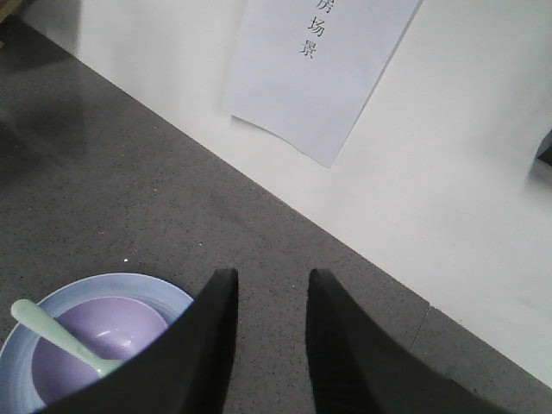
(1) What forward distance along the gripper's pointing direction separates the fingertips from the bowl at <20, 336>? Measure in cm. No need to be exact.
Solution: 26 cm
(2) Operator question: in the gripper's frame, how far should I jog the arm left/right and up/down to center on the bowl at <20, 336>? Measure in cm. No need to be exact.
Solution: 26 cm left; 22 cm down
